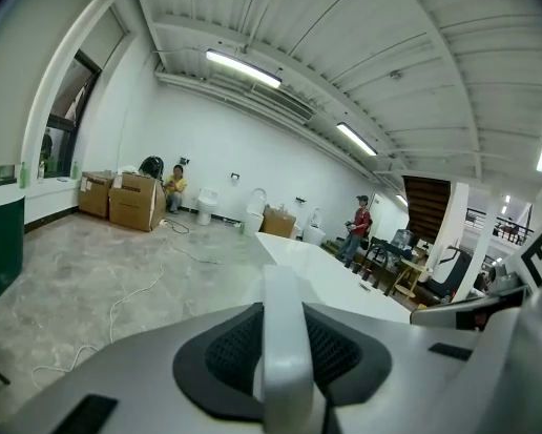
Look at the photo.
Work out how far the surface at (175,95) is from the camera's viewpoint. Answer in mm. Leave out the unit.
2538
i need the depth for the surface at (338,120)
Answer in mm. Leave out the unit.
2815
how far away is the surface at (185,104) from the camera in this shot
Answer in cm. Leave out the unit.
266.0
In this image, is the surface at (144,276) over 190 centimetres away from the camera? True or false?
false
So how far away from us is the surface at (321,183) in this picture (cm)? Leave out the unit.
403.7
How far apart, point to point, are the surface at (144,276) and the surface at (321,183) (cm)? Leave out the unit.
406.5
